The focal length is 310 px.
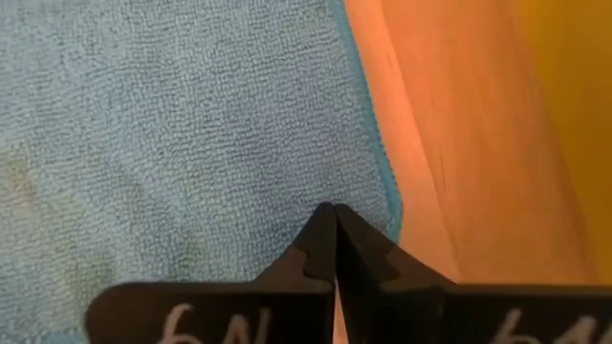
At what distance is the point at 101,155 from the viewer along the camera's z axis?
10.4cm

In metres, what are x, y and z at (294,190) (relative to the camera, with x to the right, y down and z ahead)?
(-0.005, 0.006, 0.104)

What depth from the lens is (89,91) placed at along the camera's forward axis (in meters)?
0.106

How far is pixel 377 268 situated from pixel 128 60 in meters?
0.105

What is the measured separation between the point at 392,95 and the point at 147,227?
0.094 m

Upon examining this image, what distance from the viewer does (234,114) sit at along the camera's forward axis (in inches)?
4.15

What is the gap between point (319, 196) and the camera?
104 mm

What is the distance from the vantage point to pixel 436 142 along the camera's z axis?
0.106 metres

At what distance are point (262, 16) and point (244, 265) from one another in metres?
0.085

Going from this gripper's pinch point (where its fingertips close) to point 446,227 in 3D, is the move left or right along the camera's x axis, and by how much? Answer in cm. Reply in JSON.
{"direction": "right", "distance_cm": 3.6}

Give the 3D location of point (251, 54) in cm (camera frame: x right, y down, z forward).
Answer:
(-1.9, -4.1, 10.6)

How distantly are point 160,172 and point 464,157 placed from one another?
10.4 cm

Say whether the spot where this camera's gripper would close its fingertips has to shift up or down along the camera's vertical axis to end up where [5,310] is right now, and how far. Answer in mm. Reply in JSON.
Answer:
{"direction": "down", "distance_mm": 26}

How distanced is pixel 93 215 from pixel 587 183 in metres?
0.168

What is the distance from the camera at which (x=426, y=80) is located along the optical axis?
10.7cm

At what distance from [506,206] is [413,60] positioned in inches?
2.34

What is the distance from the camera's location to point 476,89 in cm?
10.7

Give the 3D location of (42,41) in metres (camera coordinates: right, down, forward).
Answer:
(-0.092, -0.046, 0.106)

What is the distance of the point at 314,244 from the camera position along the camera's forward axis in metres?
0.075

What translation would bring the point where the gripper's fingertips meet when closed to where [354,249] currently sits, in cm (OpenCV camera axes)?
(0.1, 0.0, -3.3)

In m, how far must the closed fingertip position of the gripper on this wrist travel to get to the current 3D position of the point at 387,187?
0.022

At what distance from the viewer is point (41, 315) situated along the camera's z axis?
10.1 centimetres
